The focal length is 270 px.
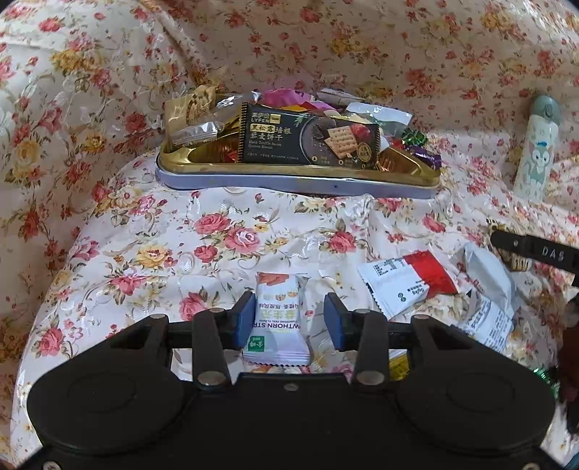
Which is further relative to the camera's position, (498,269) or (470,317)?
(498,269)

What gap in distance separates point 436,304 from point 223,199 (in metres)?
0.193

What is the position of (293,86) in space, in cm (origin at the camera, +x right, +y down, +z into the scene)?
(0.1, -21.9, 35.5)

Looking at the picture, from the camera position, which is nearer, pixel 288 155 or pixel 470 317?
pixel 470 317

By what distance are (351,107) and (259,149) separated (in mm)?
162

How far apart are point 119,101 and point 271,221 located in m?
0.203

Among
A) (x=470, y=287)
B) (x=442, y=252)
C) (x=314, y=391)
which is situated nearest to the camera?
(x=314, y=391)

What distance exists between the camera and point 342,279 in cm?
18.6

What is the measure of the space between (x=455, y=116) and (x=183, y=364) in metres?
0.491

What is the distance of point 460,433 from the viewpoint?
35 mm

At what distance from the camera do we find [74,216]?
0.204 meters

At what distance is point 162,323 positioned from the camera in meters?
0.087

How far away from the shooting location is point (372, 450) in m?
0.037

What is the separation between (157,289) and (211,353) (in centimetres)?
11.0

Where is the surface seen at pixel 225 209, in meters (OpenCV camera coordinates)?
(-0.056, -0.022, 0.223)

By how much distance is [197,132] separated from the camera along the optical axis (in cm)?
22.9

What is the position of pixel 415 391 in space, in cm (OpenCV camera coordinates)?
(2.9, 3.7, 5.1)

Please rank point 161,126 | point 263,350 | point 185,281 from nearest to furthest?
point 263,350, point 185,281, point 161,126

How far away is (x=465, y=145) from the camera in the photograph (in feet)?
1.246

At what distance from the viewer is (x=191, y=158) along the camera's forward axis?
0.231 metres

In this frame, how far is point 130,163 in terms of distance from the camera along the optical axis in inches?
10.23

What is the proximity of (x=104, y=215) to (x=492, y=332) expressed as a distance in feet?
1.063
